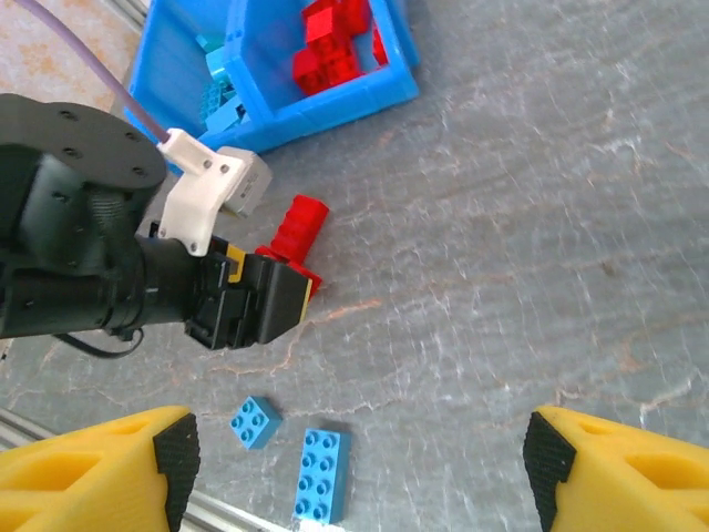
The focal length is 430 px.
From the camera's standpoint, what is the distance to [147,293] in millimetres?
248

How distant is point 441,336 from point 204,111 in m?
0.42

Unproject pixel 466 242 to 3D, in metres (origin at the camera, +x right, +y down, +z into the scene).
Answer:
(0.088, -0.017, 0.355)

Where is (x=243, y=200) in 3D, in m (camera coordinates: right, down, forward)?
(-0.078, -0.042, 0.291)

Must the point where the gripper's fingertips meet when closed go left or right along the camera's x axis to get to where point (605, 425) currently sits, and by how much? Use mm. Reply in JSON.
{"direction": "right", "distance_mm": 46}

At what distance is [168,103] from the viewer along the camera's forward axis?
0.51 metres

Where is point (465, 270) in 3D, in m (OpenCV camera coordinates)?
(0.086, 0.007, 0.347)

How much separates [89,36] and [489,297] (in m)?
0.85

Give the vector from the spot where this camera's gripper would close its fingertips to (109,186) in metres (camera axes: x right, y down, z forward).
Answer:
(-0.105, -0.067, 0.087)

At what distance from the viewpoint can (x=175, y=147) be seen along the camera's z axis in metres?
0.27

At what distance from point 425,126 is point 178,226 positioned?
0.815 ft

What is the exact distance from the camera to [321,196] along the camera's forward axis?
0.44 meters

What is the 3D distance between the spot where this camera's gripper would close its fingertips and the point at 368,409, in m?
0.27

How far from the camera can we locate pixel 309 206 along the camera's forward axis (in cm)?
42.0

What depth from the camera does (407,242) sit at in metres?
0.38

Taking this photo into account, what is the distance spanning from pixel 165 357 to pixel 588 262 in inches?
16.54

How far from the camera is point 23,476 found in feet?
0.21

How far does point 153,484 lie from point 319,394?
0.30 meters

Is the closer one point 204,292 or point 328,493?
point 204,292

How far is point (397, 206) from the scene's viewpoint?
398 mm

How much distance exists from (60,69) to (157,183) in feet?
2.42

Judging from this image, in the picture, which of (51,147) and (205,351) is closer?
(51,147)

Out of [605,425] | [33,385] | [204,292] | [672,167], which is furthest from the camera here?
[33,385]

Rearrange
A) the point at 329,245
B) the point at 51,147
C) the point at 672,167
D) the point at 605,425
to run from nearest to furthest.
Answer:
1. the point at 605,425
2. the point at 51,147
3. the point at 672,167
4. the point at 329,245

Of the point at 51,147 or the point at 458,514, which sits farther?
the point at 458,514

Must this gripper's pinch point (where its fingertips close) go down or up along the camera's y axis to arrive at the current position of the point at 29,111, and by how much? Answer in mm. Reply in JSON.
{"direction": "up", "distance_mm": 97}

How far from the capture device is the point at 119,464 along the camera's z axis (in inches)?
2.58
